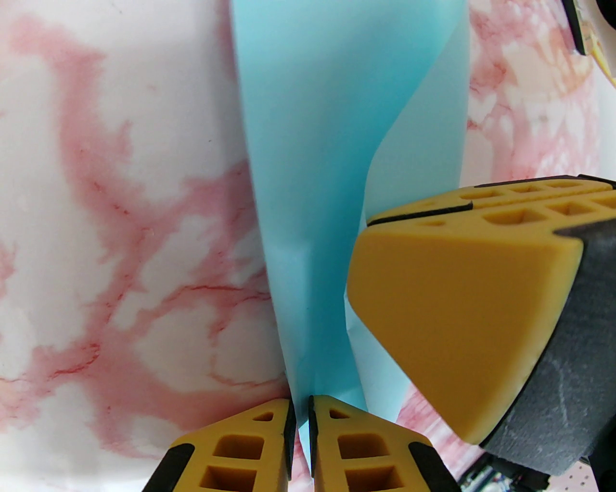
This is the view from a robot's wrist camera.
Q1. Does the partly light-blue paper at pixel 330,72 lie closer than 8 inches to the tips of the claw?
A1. Yes

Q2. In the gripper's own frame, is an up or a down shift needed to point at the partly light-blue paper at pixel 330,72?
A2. Up

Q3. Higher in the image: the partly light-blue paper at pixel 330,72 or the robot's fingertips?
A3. The partly light-blue paper at pixel 330,72

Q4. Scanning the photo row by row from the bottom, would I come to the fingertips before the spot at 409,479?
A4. No

